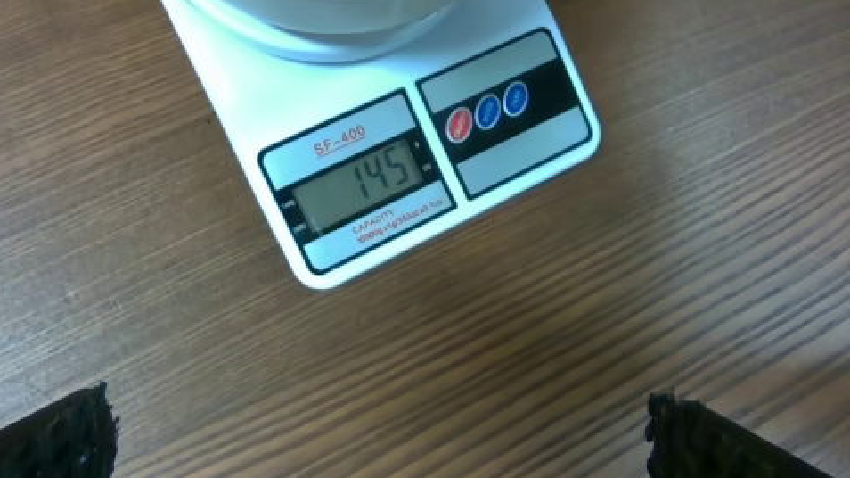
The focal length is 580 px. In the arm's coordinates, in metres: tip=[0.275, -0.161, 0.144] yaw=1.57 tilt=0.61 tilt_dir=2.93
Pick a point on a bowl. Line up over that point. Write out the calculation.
Bowl: pixel (360, 27)
Spot straight below the gripper: (339, 348)
Offset right in the picture ≈ 0.001 m
Offset up in the picture ≈ 0.109 m
Picture right, in the arm's axes = (cos(yaw), sin(yaw)) = (cos(1.57), sin(1.57)) = (0.001, 1.000)
Picture up, in the arm's axes = (-sin(yaw), cos(yaw)) = (-1.000, 0.001)
Move = offset right × picture right + offset up × picture up = 0.001 × (0.001, 1.000) + 0.109 × (-1.000, 0.001) = (-0.109, 0.001) m
Goal = tip + move = (0.275, -0.161) + (-0.109, 0.001) = (0.166, -0.160) m
Length of the move = √((-0.109)² + 0.001²) = 0.109 m
Lined up before the move (within 0.02 m)? 0.109 ≥ 0.02, so no
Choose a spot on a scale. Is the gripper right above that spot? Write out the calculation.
Scale: pixel (528, 113)
Spot straight below the gripper: (339, 348)
Offset right in the picture ≈ 0.080 m
Offset up in the picture ≈ 0.103 m
Picture right, in the arm's axes = (cos(yaw), sin(yaw)) = (cos(1.57), sin(1.57)) = (0.001, 1.000)
Picture up, in the arm's axes = (-sin(yaw), cos(yaw)) = (-1.000, 0.001)
Move = offset right × picture right + offset up × picture up = 0.080 × (0.001, 1.000) + 0.103 × (-1.000, 0.001) = (-0.103, 0.080) m
Goal = tip + move = (0.275, -0.161) + (-0.103, 0.080) = (0.172, -0.081) m
Length of the move = √((-0.103)² + 0.080²) = 0.130 m
Lined up (within 0.02 m)? 0.130 ≥ 0.02, so no
